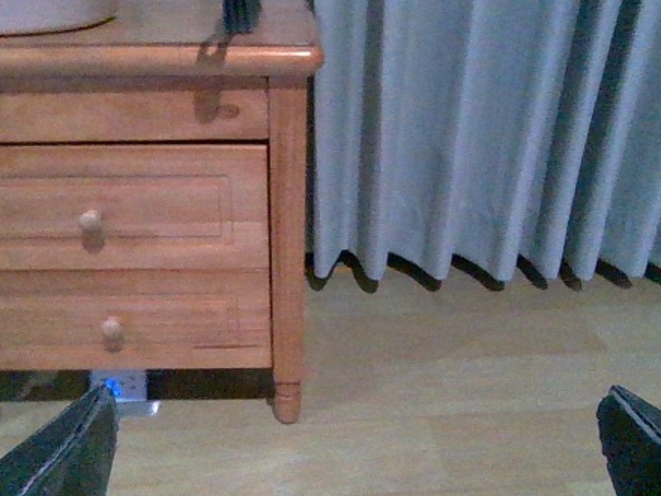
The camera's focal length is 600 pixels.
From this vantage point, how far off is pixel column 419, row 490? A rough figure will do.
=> 762 millimeters
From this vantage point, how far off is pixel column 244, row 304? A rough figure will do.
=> 727 millimeters
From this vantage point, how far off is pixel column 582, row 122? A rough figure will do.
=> 1019 millimeters
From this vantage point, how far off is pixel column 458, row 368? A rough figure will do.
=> 992 millimeters
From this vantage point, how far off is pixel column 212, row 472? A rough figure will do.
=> 773 millimeters
